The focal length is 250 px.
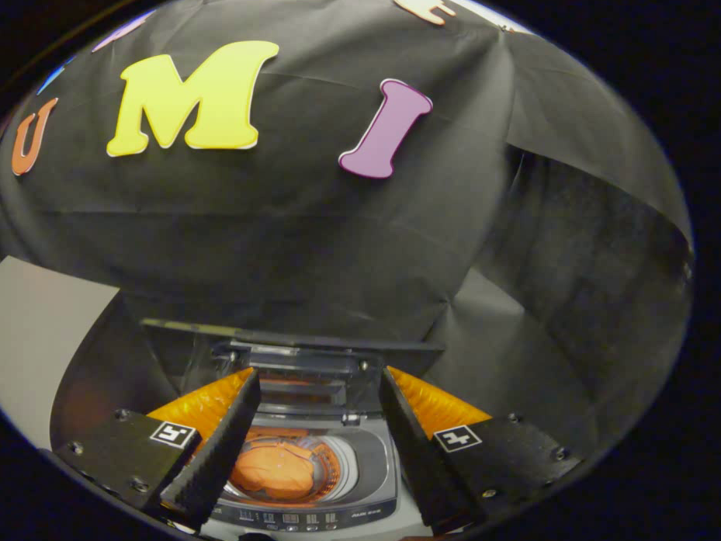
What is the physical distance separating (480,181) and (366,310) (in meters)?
0.55

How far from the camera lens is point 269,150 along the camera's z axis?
0.41 meters

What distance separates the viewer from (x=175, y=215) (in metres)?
0.43

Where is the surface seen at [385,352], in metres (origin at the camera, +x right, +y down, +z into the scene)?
(0.029, 0.103, 0.261)

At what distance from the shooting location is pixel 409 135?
47.8 cm

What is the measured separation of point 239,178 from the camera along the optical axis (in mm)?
435

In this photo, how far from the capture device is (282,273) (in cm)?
65.3

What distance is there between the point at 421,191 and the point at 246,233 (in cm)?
43.5

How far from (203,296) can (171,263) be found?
0.16 metres

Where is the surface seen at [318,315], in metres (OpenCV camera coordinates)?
(-0.134, 0.167, 0.791)

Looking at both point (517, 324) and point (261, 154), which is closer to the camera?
point (261, 154)

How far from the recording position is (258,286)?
661mm

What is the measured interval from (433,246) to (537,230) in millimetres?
287

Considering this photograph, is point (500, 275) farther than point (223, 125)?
Yes

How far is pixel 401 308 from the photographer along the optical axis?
0.75 metres

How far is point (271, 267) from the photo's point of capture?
2.062ft

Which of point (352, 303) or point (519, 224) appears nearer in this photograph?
point (519, 224)
